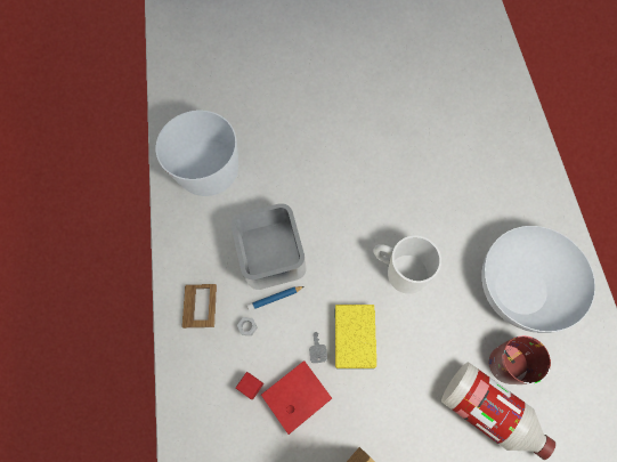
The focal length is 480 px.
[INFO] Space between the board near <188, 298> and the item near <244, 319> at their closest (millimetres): 37
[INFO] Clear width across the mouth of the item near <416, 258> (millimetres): 66
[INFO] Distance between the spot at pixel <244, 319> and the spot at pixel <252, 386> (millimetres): 100
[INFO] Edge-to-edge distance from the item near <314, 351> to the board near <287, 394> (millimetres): 7
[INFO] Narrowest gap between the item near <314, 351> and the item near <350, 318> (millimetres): 12
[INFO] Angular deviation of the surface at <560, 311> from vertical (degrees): 37
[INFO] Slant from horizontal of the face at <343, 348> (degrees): 0
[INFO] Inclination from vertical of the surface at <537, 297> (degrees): 90
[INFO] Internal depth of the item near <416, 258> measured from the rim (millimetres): 77
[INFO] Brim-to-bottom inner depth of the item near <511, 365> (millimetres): 71
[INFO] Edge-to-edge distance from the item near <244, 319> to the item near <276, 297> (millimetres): 11
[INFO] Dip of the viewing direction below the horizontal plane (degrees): 69
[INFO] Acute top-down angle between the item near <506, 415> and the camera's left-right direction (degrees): 38
